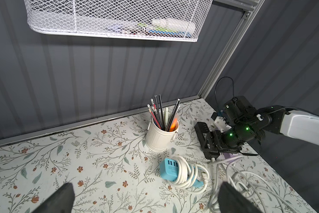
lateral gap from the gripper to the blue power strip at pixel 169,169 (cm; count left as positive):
-7
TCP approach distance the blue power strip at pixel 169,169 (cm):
25
